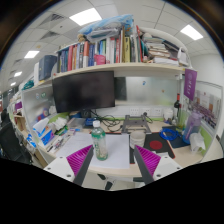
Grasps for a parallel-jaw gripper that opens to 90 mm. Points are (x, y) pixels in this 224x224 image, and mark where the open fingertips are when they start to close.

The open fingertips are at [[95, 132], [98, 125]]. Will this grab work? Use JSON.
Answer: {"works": true}

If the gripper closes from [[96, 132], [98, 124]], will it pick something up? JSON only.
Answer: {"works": true}

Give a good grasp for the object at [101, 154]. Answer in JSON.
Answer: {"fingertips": [[88, 129], [105, 128]]}

